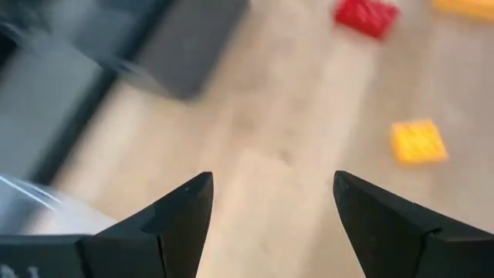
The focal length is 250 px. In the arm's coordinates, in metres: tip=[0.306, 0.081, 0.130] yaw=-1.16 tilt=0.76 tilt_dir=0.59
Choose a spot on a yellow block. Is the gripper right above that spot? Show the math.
Yellow block: at (417, 143)
Where the gripper would land: (285, 218)
Error right in the picture ≈ 0.120 m
Error up in the picture ≈ 0.058 m
Picture right, in the arm's axes = (cos(yaw), sin(yaw)) = (cos(-1.16), sin(-1.16)) = (0.399, -0.917)
Picture up, in the arm's axes = (-sin(yaw), cos(yaw)) = (0.917, 0.399)
Move = error right * picture right + error up * picture up = 0.120 * (0.399, -0.917) + 0.058 * (0.917, 0.399) = (0.101, -0.087) m
Target = tip + move = (0.306, 0.081) + (0.101, -0.087) = (0.407, -0.006) m
Distance to move = sqrt(0.101^2 + (-0.087)^2) = 0.133 m
Lined up (within 0.02 m)? 0.133 >= 0.02, so no
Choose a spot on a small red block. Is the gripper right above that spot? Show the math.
Small red block: at (369, 15)
Where the gripper would land: (285, 218)
Error right in the picture ≈ 0.105 m
Error up in the picture ≈ 0.206 m
Picture right, in the arm's axes = (cos(yaw), sin(yaw)) = (cos(-1.16), sin(-1.16)) = (0.399, -0.917)
Picture up, in the arm's axes = (-sin(yaw), cos(yaw)) = (0.917, 0.399)
Move = error right * picture right + error up * picture up = 0.105 * (0.399, -0.917) + 0.206 * (0.917, 0.399) = (0.231, -0.014) m
Target = tip + move = (0.306, 0.081) + (0.231, -0.014) = (0.537, 0.067) m
Distance to move = sqrt(0.231^2 + (-0.014)^2) = 0.231 m
Lined up (within 0.02 m)? 0.231 >= 0.02, so no
